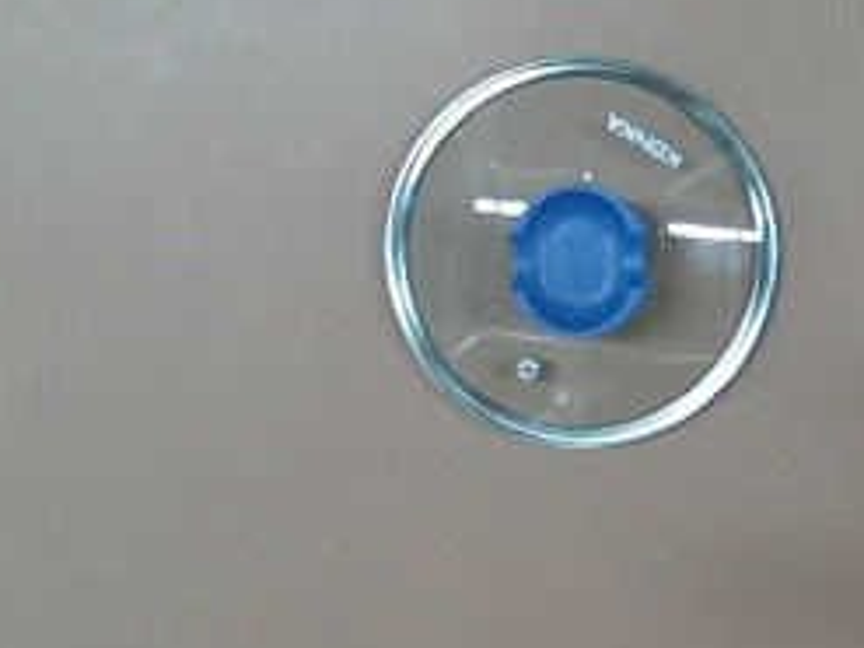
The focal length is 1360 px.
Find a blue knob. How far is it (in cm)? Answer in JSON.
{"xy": [575, 243], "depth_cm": 54.7}
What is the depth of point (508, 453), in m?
0.623
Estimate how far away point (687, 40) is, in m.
0.590
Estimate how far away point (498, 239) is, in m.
0.606
